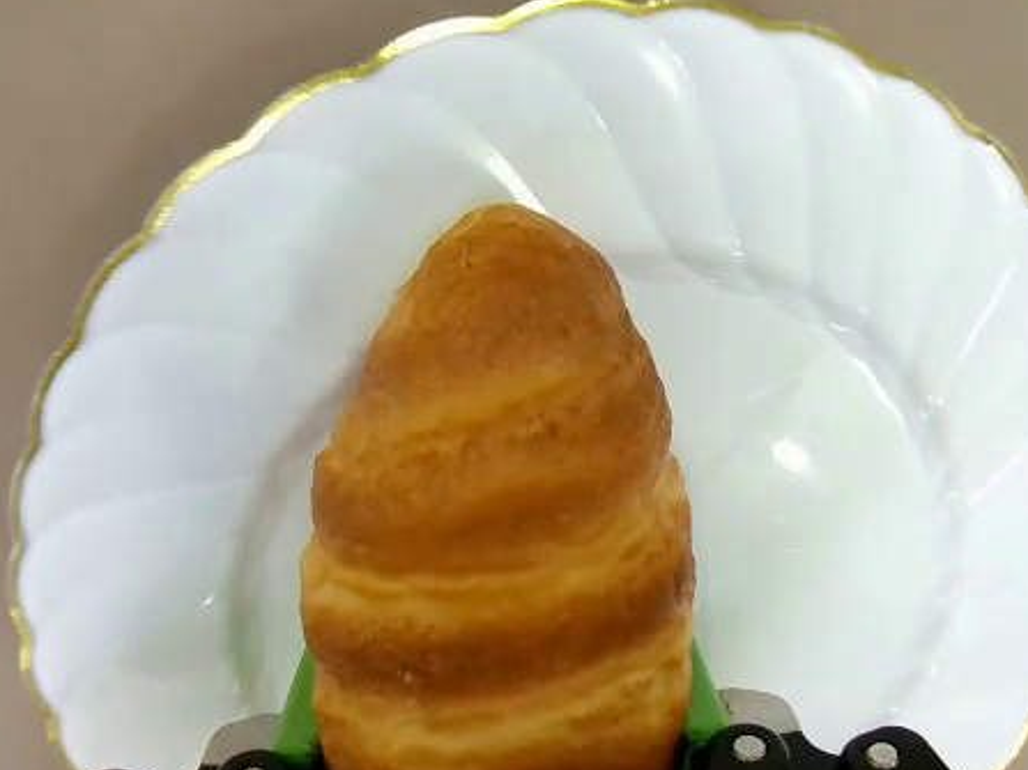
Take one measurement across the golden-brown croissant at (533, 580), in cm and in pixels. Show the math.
Real size ≈ 5.4 cm
Edge pixels: (305, 552), (693, 600)
Size in the image = √((693 − 305)² + (600 − 552)²) = 391 px
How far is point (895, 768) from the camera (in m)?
0.089
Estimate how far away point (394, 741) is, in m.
0.103
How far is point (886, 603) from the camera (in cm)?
14.8
